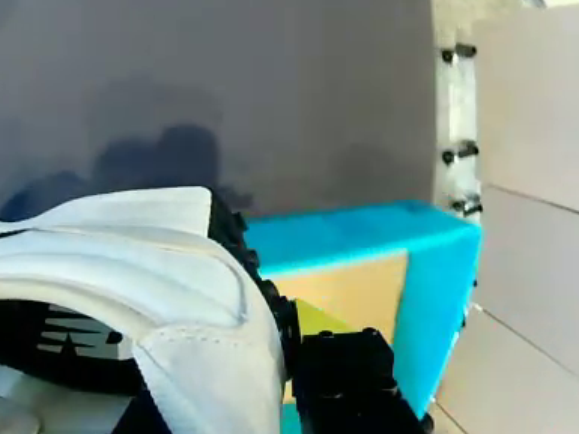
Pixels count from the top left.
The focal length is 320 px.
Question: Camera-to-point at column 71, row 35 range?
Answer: 248 mm

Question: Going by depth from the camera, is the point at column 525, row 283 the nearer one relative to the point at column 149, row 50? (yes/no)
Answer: No

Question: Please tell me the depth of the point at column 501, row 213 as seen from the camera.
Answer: 1345 mm

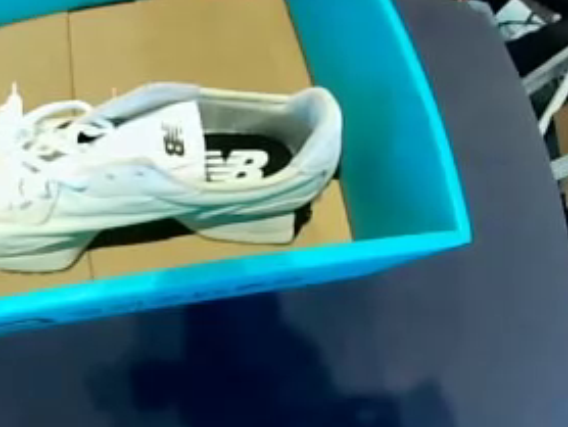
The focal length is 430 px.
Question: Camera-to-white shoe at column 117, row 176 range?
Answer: 211 mm

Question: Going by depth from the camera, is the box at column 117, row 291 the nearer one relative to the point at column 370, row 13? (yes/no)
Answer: Yes

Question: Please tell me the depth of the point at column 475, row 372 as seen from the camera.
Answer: 367 mm

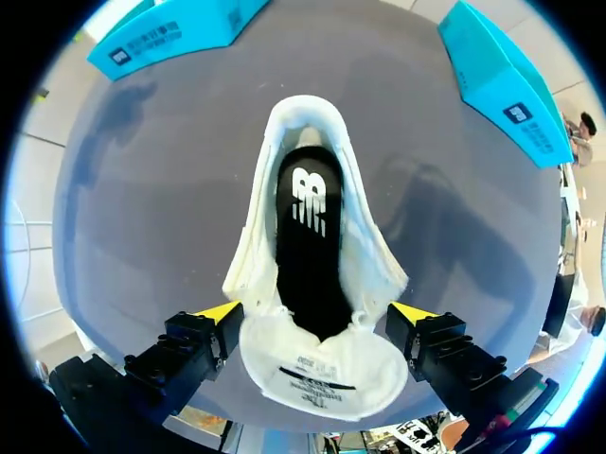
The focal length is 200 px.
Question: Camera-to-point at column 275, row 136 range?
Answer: 111 mm

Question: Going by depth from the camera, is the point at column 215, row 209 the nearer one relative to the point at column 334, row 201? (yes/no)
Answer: No

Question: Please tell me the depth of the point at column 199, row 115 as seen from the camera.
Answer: 196 mm

